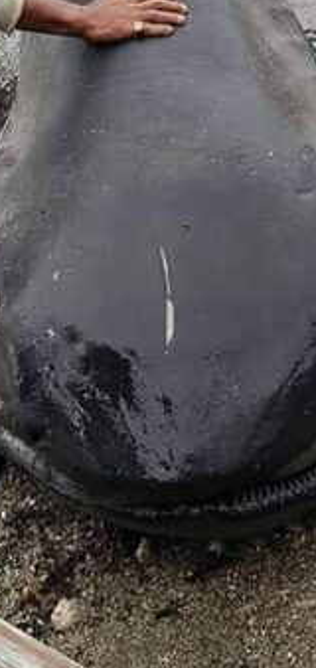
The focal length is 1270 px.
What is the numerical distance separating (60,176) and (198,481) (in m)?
0.89

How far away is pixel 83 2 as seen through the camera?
371 cm

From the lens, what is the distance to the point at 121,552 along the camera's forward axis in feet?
10.5

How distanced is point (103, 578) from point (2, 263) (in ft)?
2.63

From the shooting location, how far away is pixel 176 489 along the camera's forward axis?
2647 millimetres

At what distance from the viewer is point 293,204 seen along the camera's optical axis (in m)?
2.86

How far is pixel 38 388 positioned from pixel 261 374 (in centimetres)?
52

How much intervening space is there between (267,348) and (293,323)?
85mm

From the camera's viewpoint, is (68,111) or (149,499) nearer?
(149,499)

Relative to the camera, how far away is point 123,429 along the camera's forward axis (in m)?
2.66

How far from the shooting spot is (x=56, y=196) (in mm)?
3060

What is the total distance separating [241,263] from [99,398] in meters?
0.41

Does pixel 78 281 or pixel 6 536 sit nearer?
pixel 78 281

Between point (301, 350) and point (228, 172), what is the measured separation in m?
0.47

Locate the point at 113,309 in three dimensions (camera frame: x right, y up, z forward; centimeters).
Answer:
(-9, 5, 273)

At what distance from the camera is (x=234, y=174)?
2.87 meters

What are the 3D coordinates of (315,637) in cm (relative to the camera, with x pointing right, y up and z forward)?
(36, -69, 300)

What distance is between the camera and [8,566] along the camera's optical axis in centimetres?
325

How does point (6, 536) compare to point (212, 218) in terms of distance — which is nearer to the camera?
point (212, 218)

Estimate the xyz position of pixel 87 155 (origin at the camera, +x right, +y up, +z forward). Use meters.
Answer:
(-0.17, 0.44, 3.08)

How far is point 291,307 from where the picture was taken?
269 centimetres
